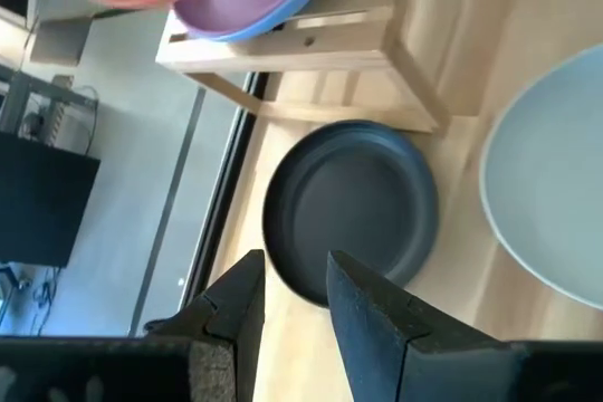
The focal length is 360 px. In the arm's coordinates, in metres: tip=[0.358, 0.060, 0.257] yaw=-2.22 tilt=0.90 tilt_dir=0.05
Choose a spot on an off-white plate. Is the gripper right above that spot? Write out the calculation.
Off-white plate: pixel (551, 169)
Where the gripper would land: (477, 295)
Error right in the picture ≈ 0.068 m
Error up in the picture ≈ 0.096 m
Picture right, in the arm's axes = (cos(yaw), sin(yaw)) = (cos(-2.22), sin(-2.22)) = (-0.605, -0.797)
Picture up, in the arm's axes = (-sin(yaw), cos(yaw)) = (0.797, -0.605)
Move = error right × picture right + error up × picture up = 0.068 × (-0.605, -0.797) + 0.096 × (0.797, -0.605) = (0.035, -0.112) m
New position = tip + move = (0.358, 0.060) + (0.035, -0.112) = (0.393, -0.052) m
Distance to move = √(0.035² + (-0.112)²) = 0.117 m
Lined up (within 0.02 m)? 0.117 ≥ 0.02, so no
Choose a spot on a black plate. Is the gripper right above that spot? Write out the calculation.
Black plate: pixel (352, 200)
Where the gripper would land: (477, 295)
Error right in the picture ≈ -0.103 m
Error up in the picture ≈ 0.103 m
Picture right, in the arm's axes = (cos(yaw), sin(yaw)) = (cos(-2.22), sin(-2.22)) = (-0.605, -0.797)
Picture up, in the arm's axes = (-sin(yaw), cos(yaw)) = (0.797, -0.605)
Move = error right × picture right + error up × picture up = -0.103 × (-0.605, -0.797) + 0.103 × (0.797, -0.605) = (0.144, 0.020) m
New position = tip + move = (0.358, 0.060) + (0.144, 0.020) = (0.502, 0.080) m
Distance to move = √(0.144² + 0.020²) = 0.145 m
Lined up (within 0.02 m)? 0.145 ≥ 0.02, so no
